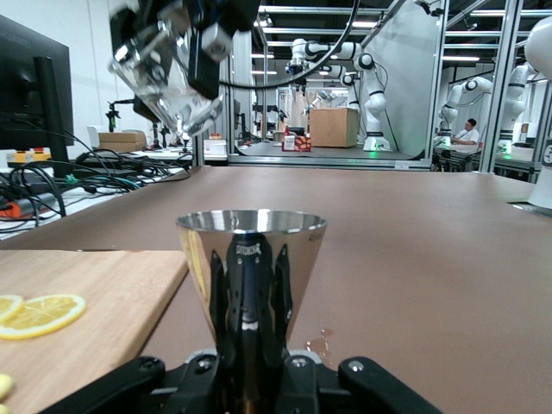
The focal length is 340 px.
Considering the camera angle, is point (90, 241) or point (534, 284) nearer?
point (534, 284)

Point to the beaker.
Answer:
(164,73)

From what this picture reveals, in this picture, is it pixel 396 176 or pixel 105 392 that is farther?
pixel 396 176

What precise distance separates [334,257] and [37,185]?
0.635 metres

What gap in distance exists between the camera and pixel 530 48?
0.716 meters

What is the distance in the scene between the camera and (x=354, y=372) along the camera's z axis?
0.110 m

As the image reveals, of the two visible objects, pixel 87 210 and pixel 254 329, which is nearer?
pixel 254 329

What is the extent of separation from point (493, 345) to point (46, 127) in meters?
1.031

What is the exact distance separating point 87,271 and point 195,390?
0.970 ft

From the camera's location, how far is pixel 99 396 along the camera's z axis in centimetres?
9.8

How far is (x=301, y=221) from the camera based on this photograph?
0.145m

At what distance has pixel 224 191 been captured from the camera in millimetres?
877

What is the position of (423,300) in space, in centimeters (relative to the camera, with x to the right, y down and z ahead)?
(14.2, 8.9, 32.8)

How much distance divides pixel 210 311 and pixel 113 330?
174 millimetres

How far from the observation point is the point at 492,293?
1.130 ft

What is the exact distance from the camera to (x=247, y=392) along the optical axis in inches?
4.20

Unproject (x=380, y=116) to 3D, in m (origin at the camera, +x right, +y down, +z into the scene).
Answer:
(0.763, -0.703, 2.495)

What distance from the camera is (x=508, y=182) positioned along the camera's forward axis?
3.612 feet

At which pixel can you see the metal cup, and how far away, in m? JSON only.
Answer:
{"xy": [249, 259], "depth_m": 0.100}
